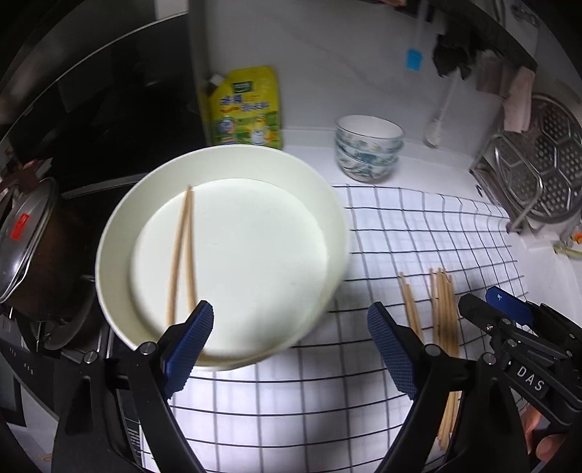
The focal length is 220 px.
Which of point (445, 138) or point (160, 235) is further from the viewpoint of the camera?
point (445, 138)

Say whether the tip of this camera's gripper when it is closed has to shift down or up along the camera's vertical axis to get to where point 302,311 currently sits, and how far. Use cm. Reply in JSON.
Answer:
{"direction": "down", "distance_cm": 3.7}

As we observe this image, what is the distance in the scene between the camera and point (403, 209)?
1.118 feet

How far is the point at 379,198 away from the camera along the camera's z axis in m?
0.34

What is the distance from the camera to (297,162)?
10.98 inches

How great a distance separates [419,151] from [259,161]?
0.39 m

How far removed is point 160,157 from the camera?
34.6 centimetres

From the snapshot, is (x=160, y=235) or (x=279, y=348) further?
(x=160, y=235)

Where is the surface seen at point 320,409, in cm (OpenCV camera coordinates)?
(3.2, 17.5, 18.8)

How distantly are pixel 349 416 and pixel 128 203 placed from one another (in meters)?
0.38

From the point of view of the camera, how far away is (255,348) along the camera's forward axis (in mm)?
203

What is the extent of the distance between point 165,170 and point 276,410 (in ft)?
1.11

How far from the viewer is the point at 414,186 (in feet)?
1.29

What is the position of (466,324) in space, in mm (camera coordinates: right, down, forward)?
(260, 119, 237)

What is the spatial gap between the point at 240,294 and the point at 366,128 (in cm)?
35.2

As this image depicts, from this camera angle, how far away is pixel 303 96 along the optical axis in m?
0.35

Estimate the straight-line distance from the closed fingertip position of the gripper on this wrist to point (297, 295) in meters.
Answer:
0.11

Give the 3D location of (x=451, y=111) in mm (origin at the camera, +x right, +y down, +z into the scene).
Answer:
(366, -302, 341)

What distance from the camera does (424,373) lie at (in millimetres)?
61

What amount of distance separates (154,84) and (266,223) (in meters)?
0.29

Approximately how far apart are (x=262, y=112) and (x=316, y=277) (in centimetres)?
31.0

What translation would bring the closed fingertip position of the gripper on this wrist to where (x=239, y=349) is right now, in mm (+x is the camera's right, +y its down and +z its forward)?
(-51, 71, 71)

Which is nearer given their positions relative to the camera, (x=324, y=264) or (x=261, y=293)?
(x=261, y=293)

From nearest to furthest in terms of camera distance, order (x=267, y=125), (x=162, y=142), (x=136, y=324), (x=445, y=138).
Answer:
(x=136, y=324) → (x=162, y=142) → (x=267, y=125) → (x=445, y=138)

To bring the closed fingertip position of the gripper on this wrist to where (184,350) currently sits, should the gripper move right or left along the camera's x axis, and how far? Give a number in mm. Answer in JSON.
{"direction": "left", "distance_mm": 43}

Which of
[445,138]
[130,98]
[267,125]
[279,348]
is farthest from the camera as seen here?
[445,138]

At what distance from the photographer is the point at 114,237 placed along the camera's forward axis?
8.56 inches
